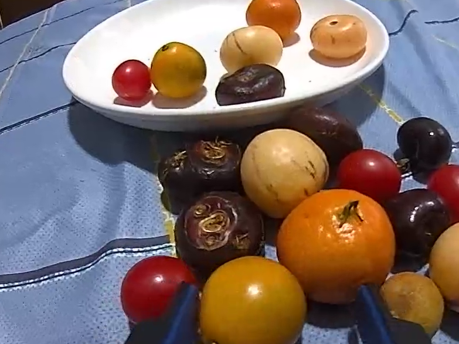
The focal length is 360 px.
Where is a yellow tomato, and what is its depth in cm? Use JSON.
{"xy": [251, 309], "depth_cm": 10.8}
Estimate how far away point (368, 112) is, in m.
0.234
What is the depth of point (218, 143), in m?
0.181
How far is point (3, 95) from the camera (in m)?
0.283
